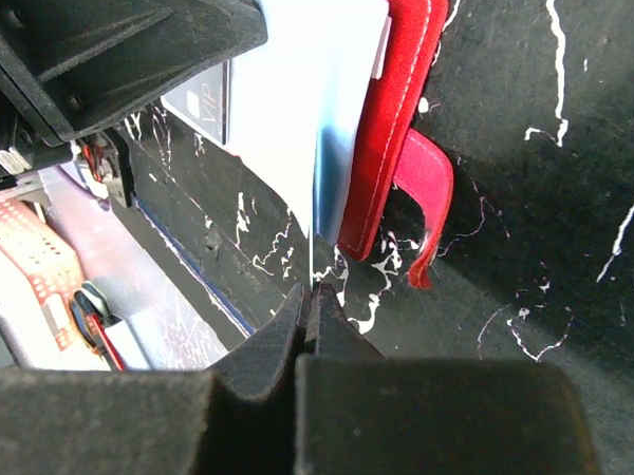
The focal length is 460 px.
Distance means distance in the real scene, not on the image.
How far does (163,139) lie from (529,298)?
24.7 cm

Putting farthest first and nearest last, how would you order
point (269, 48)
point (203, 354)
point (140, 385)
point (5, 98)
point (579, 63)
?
point (203, 354)
point (269, 48)
point (5, 98)
point (579, 63)
point (140, 385)

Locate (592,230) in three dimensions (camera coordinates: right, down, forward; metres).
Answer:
(0.073, -0.002, 0.117)

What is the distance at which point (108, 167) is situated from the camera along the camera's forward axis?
0.395 meters

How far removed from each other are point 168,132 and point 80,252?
1.664ft

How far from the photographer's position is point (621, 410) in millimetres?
131

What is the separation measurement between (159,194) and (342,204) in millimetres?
231

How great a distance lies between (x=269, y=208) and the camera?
23.5 centimetres

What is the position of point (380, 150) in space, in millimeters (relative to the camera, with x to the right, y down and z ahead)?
(22, -30, 156)

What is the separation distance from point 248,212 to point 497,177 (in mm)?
152

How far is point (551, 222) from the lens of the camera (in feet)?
0.410

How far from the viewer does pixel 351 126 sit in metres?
0.149

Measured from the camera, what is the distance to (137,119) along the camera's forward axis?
32.1cm

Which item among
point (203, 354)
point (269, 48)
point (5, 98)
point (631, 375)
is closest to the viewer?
point (631, 375)

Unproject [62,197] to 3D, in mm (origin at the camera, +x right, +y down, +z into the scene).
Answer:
(-347, -54, 638)

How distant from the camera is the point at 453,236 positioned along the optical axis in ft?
0.503

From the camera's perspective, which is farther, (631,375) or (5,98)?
(5,98)

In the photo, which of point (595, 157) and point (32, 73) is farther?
point (32, 73)

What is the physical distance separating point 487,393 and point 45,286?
0.821 metres

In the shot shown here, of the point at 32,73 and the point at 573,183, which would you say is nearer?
the point at 573,183

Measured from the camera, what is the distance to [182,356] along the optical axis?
1.644ft

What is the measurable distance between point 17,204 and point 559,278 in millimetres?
910

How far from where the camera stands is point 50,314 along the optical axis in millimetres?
749
